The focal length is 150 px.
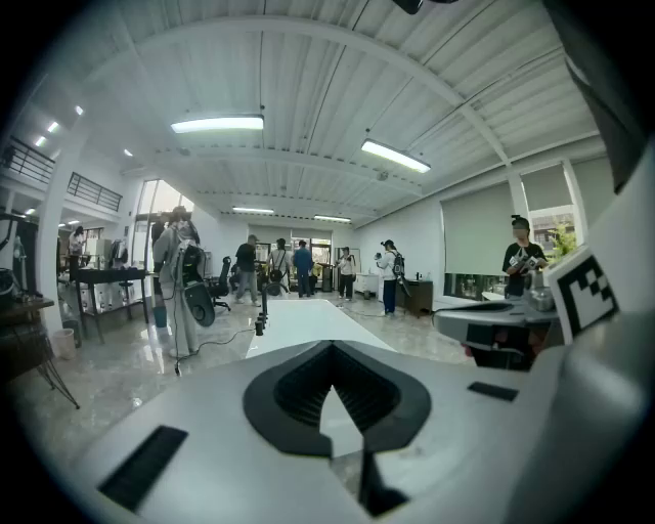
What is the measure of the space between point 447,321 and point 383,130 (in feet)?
8.081

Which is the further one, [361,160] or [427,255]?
[427,255]

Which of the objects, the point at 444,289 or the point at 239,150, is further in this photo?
the point at 444,289

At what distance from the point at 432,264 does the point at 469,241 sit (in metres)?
0.982

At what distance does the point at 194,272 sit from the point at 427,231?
14.102ft

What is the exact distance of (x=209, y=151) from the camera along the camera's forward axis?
1.808m

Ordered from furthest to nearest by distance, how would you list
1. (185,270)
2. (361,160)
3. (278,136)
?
1. (361,160)
2. (278,136)
3. (185,270)

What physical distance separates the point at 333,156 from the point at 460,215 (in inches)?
109.12

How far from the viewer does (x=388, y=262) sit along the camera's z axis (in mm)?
2909

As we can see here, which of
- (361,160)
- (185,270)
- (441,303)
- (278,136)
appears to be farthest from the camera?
(441,303)

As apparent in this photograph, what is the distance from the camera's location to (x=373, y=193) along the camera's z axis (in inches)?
137.40

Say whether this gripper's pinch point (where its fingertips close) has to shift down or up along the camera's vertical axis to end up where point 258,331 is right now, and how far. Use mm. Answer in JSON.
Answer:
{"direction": "down", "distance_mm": 362}

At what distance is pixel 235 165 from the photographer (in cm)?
241.3

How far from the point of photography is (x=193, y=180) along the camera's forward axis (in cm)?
264.1

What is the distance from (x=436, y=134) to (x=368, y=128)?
3.171 ft

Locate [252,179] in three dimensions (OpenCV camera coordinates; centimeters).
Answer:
(-167.0, -183.4, 297.2)

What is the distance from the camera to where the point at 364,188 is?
3294 millimetres

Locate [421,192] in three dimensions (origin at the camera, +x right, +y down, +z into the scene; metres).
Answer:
(2.048, -1.550, 2.963)

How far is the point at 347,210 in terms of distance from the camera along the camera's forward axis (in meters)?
4.285

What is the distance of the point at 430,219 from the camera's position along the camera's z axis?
126.07 inches

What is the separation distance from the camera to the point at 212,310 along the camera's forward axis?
4.448ft

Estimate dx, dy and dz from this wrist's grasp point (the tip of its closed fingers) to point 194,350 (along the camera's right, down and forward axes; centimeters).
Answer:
(-143.6, 88.8, 111.4)

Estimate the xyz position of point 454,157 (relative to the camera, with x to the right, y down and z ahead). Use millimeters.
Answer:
(2092, -1755, 1841)

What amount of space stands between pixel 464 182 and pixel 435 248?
1534 mm

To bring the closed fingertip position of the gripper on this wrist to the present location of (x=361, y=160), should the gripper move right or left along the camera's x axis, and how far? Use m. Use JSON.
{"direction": "right", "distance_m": 0.564}

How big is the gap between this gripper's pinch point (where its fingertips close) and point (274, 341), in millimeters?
884
